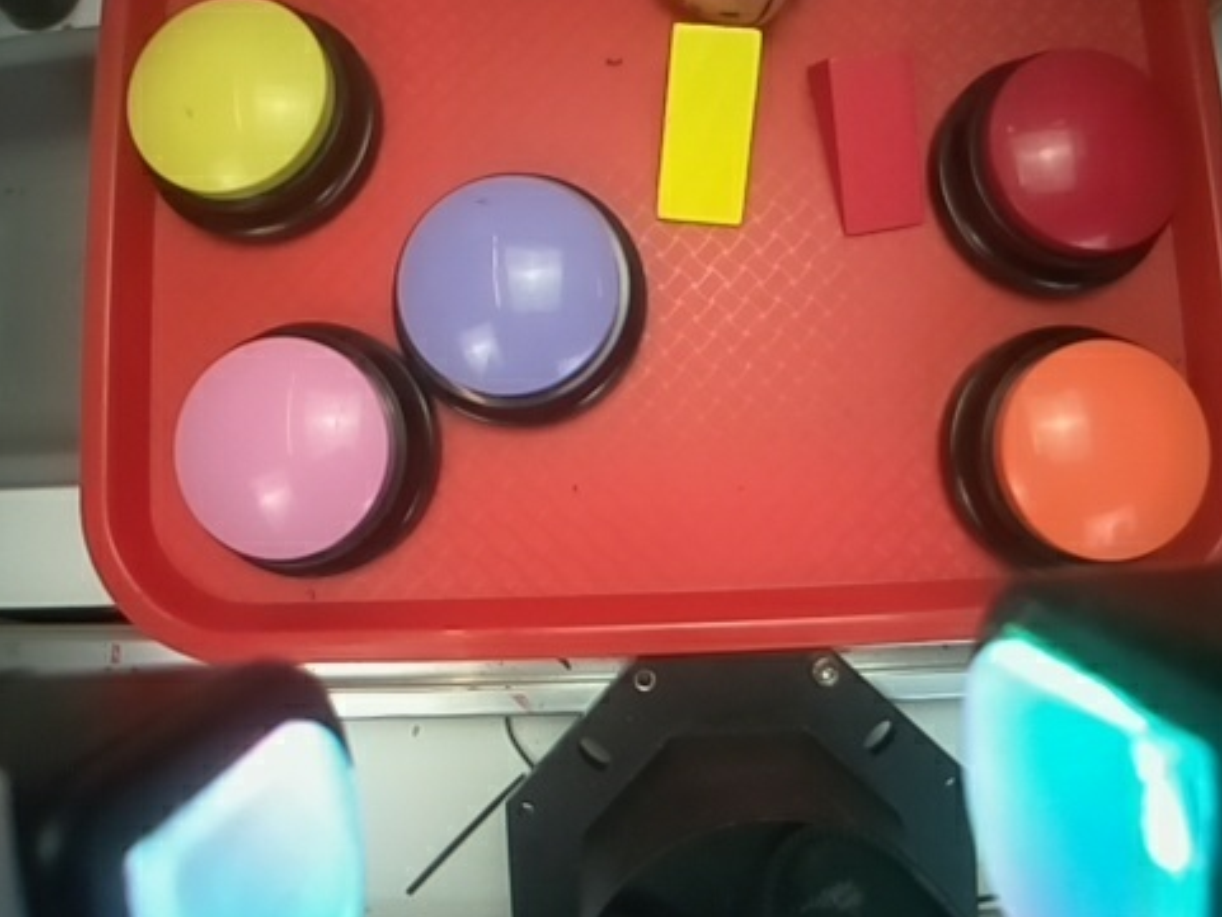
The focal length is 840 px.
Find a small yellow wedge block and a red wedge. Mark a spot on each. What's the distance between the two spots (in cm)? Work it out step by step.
Small yellow wedge block: pixel (712, 123), depth ≈ 28.8 cm
Red wedge: pixel (865, 140), depth ≈ 29.1 cm
Gap across the image ≈ 5.4 cm
Depth gap = 29.1 − 28.8 = 0.3 cm
Distance = √(gap across the image² + depth gap²) = √(5.4² + 0.3²) = 5.4 cm
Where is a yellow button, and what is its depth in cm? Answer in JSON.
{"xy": [242, 100], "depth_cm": 27.6}
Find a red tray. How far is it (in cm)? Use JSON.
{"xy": [738, 555], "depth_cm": 29.2}
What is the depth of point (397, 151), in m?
0.302
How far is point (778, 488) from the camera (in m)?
0.294
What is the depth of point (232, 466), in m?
0.261
